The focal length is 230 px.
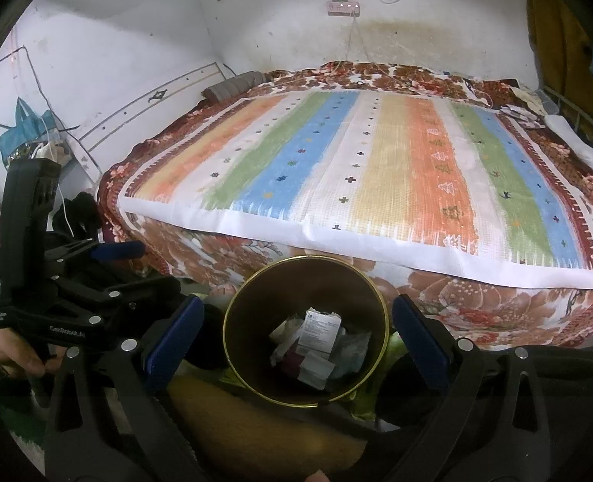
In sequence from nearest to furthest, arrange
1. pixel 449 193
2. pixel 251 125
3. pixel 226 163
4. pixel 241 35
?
1. pixel 449 193
2. pixel 226 163
3. pixel 251 125
4. pixel 241 35

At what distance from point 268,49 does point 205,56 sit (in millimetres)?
460

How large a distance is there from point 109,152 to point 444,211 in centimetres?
131.3

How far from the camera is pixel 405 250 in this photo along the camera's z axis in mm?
329

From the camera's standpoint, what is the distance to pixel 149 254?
2.543ft

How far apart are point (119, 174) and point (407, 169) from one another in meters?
0.954

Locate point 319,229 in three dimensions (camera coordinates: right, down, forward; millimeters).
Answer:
(37, -19, 379)

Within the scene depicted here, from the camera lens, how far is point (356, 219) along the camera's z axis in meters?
0.360

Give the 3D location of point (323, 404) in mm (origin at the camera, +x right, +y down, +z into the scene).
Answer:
(34, 206, 240)

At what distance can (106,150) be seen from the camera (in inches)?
31.32

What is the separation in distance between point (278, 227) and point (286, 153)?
0.780 ft

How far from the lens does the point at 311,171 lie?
0.466m

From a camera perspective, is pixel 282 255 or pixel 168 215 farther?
pixel 168 215

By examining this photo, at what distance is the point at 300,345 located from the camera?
1.468 feet

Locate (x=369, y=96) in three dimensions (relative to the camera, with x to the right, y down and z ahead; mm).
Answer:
(294, -580, 784)

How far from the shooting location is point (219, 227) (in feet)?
1.439

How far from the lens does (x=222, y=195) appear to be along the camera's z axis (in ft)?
1.557

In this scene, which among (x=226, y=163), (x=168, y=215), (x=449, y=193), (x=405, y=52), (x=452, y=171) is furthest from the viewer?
(x=405, y=52)

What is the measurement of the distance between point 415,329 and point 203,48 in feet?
6.143

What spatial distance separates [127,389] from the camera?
0.046m

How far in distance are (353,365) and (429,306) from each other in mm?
175

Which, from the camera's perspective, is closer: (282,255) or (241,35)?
(282,255)
